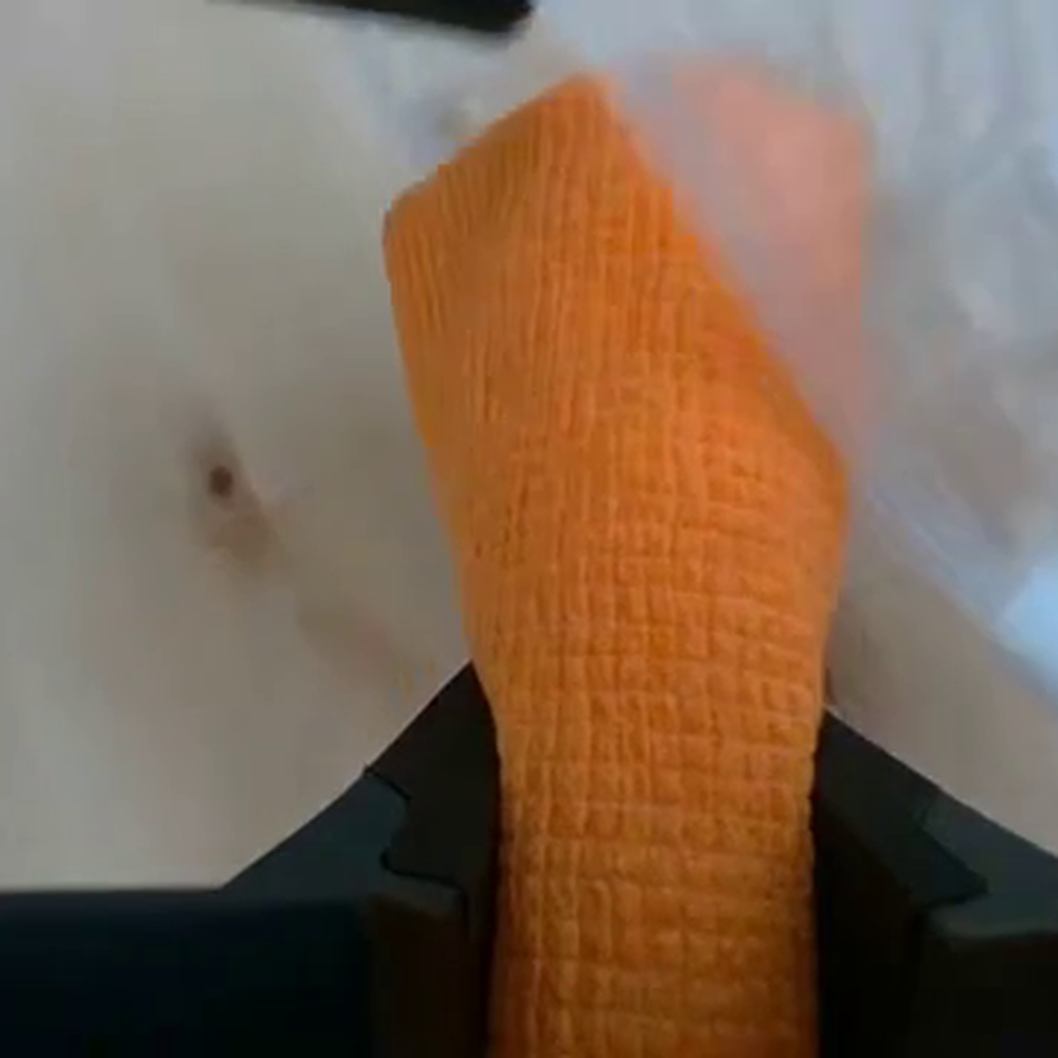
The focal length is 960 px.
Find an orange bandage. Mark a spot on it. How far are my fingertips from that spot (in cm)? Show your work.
Where the fingertips would meet: pixel (629, 695), depth ≈ 10.9 cm
Orange bandage: pixel (636, 530), depth ≈ 7.7 cm
Forward = object depth - fingertip depth = 7.7 - 10.9 = -3.2 cm
Right of the fingertips ≈ -0.3 cm
Down from the fingertips ≈ -1.9 cm
Distance = √(forward² + right² + down²) = √((-3.2)² + (-0.3)² + (-1.9)²) = 3.7 cm
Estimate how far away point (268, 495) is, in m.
0.152
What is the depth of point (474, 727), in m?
0.083
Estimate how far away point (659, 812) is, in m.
0.070
